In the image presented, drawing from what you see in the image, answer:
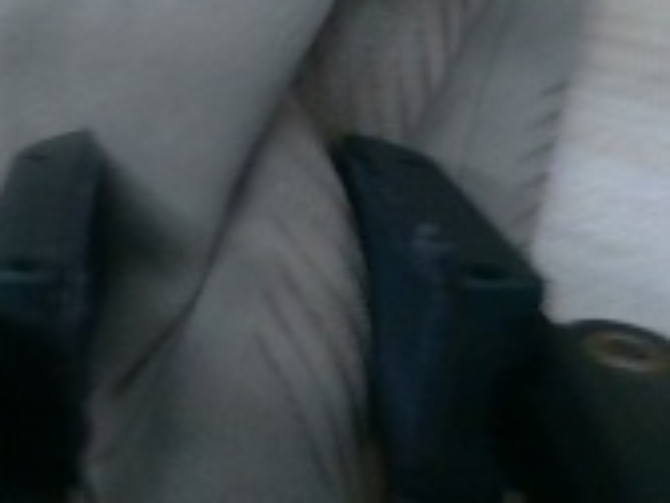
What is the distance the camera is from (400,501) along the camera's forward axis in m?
0.094

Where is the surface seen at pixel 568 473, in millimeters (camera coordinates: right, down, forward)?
(16, 16, 69)

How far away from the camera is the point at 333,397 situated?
9.3 centimetres

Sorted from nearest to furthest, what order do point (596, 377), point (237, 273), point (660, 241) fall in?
1. point (596, 377)
2. point (237, 273)
3. point (660, 241)

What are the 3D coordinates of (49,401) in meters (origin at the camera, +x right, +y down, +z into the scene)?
(-0.025, 0.013, 0.073)

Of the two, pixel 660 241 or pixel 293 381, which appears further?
pixel 660 241

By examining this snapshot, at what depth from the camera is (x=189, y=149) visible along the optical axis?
0.096 m

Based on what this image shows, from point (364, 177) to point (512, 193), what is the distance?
0.071 ft

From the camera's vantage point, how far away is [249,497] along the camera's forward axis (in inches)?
3.47

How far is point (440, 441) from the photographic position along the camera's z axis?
0.274 ft

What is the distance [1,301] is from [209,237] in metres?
0.030

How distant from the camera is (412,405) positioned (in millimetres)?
84

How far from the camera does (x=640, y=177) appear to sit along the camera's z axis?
0.414 ft

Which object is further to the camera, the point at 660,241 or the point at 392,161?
the point at 660,241

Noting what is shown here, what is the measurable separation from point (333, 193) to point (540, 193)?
0.030 m

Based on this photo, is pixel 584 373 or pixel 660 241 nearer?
pixel 584 373

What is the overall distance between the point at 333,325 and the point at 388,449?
1.3cm

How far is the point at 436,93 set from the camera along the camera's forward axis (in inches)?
4.26

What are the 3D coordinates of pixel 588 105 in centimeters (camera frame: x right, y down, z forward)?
(3.1, -1.9, 12.0)

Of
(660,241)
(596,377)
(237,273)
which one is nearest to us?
(596,377)

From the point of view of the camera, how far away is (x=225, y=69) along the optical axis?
0.098 m

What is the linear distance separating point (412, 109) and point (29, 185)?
0.154 feet

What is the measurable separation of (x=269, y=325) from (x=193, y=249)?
0.038 feet
